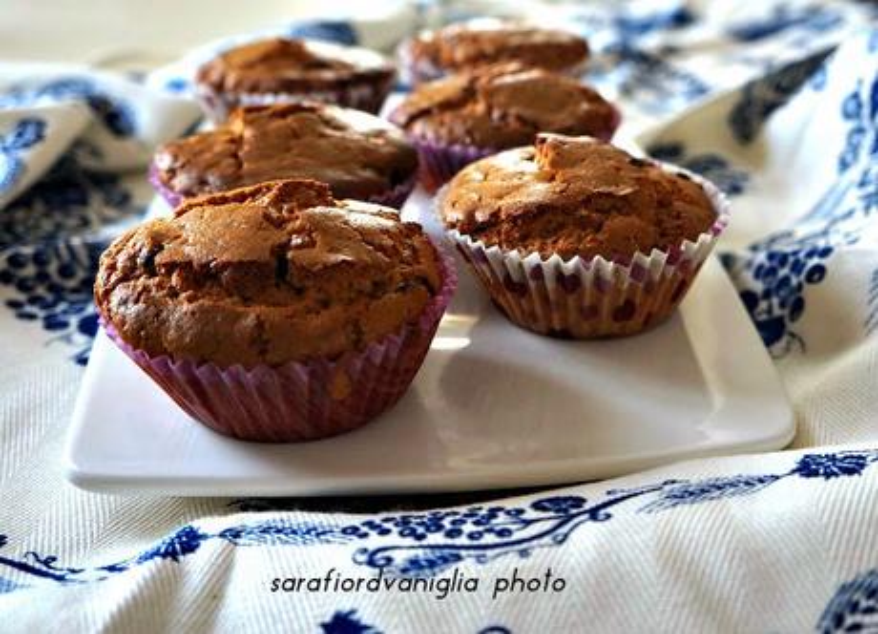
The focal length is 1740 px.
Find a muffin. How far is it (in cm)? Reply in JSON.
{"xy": [275, 310], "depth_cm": 37.5}
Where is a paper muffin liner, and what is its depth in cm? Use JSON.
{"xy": [302, 382], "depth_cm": 37.5}
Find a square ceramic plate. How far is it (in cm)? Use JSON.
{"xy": [466, 411], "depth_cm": 39.1}
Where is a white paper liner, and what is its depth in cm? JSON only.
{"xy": [594, 281], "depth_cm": 41.5}
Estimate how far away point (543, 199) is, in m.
0.42
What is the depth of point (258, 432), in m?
0.38
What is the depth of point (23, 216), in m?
0.50
